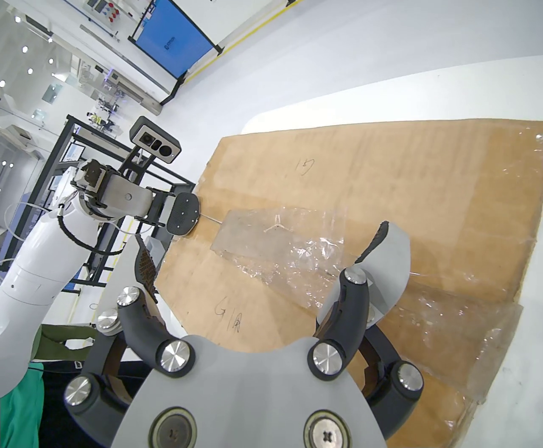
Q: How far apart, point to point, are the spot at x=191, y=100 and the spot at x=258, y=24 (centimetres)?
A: 152.7
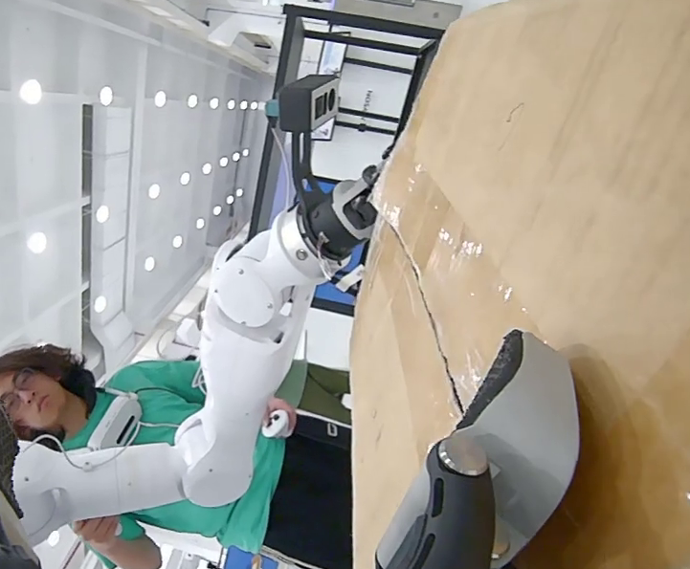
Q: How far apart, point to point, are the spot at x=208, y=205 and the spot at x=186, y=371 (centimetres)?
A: 563.0
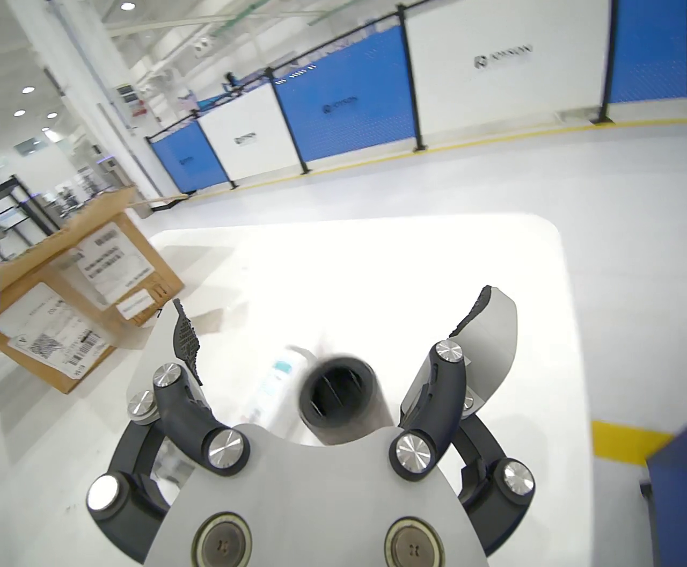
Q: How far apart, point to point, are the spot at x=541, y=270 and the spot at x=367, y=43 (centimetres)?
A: 295.9
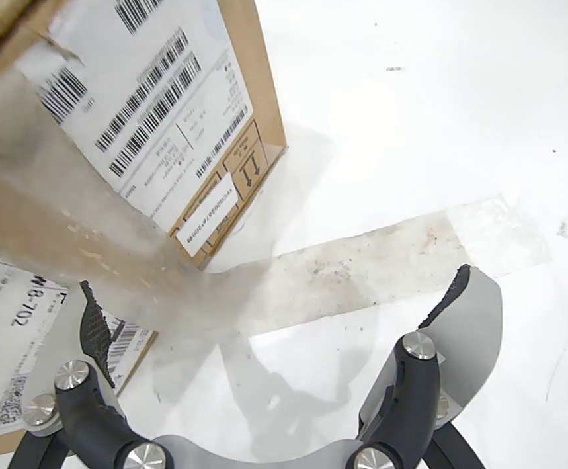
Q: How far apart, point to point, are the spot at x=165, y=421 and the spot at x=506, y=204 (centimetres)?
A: 24.7
